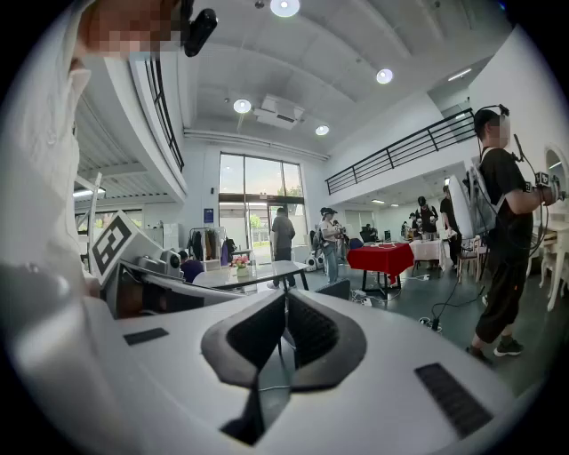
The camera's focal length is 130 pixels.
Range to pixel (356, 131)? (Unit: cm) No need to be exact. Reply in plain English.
The camera sees pixel (356, 131) at a depth of 463 centimeters.
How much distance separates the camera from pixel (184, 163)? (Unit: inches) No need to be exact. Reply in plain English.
The range from the camera to pixel (184, 163) is 144 inches.
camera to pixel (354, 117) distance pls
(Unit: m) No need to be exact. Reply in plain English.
Pixel (354, 117) lies at roughly 4.29 meters from the camera.
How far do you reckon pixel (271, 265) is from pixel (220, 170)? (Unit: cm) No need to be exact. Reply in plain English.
The direct distance between pixel (271, 265) and pixel (220, 170) works out to 424 centimeters.
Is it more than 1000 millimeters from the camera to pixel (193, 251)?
Yes.
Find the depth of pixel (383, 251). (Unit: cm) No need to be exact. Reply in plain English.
Pixel (383, 251) lies at roughly 157 centimeters from the camera.
